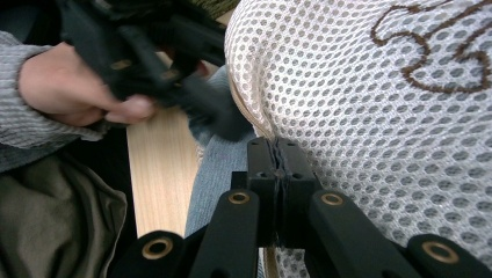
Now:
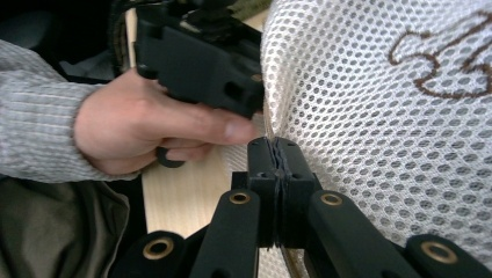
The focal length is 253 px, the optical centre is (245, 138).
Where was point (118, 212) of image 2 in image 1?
[116, 209]
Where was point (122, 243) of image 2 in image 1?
[120, 240]
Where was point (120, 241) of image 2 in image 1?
[118, 238]
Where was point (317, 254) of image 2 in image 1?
on the gripper
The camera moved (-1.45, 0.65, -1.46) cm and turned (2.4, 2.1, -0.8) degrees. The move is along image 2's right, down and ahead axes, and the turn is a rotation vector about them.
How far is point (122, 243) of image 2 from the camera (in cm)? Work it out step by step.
In image 1: (120, 240)
Lens distortion: small
With the camera's turn undone = (120, 240) rotated by (-2.4, -2.1, 0.8) degrees = (104, 253)
Disparity in x = 104 - 122 = -18 px
Pixels from centre = 104 - 245 = -141 px
Depth = (focal length · move right - pixels from centre · move ahead) / disparity = (253 · (-1.45) - (-141) · (-1.46)) / (-18) = (-366.85 - 205.86) / (-18) = -572.71 / (-18) = 31.8 cm
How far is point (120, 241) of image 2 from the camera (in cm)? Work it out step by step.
In image 1: (118, 238)
Lens distortion: small
With the camera's turn undone = (118, 238) rotated by (-2.4, -2.1, 0.8) degrees = (102, 251)
Disparity in x = 102 - 120 = -18 px
Pixels from centre = 102 - 245 = -143 px
Depth = (focal length · move right - pixels from centre · move ahead) / disparity = (253 · (-1.45) - (-143) · (-1.46)) / (-18) = (-366.85 - 208.78) / (-18) = -575.63 / (-18) = 32.0 cm
